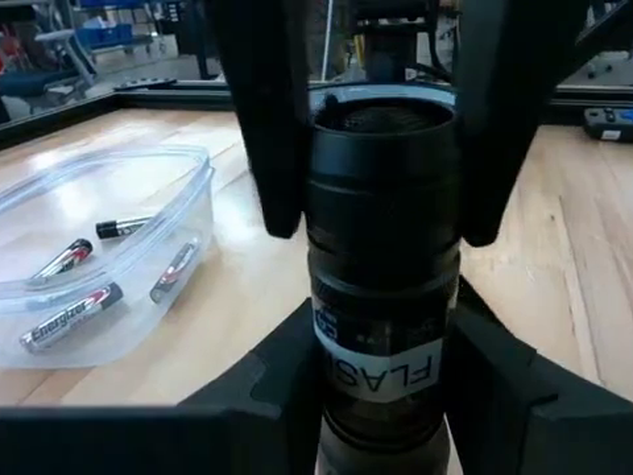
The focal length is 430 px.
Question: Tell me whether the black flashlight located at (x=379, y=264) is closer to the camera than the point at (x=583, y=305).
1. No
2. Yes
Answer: 2. Yes

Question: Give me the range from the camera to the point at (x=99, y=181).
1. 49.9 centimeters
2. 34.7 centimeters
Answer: 2. 34.7 centimeters

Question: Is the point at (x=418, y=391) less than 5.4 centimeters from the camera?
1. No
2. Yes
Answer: 1. No

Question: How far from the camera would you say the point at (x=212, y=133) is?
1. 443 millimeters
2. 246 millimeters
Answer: 1. 443 millimeters

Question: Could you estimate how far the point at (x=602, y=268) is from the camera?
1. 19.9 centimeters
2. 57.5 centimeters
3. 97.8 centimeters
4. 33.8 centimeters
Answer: 1. 19.9 centimeters

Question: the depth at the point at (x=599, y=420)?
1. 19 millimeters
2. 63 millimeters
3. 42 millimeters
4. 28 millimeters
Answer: 3. 42 millimeters

